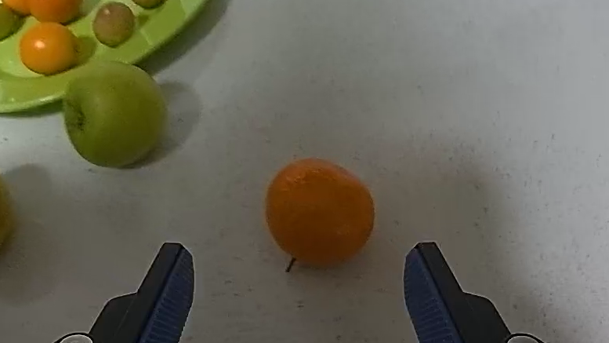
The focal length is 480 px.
(1) Turn this picture upside down. Is the orange at (320, 211) then on the right or left of the green apple at (114, 113)?
Solution: left
(2) If paper is unrolled rightward across the image from beyond both, which of the green apple at (114, 113) or the orange at (320, 211) vanishes under it first?
Solution: the green apple
